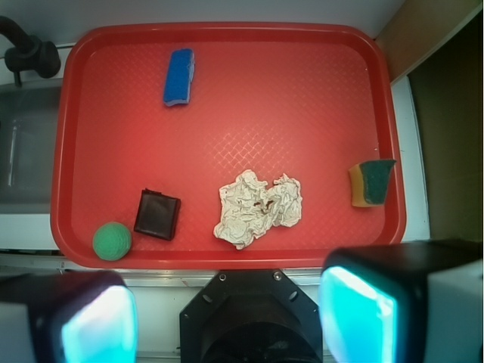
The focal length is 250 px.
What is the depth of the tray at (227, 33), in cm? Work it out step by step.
Physical span ≈ 41.9 cm
Opposite edges: (56, 145), (397, 145)
Apparent span = 397 − 56 = 341 px
Distance from the camera = focal length × physical span / apparent span = 250 × 41.9 / 341 = 30.7 cm
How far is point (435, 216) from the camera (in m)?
0.302
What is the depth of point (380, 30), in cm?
32.0
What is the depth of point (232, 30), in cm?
31.5
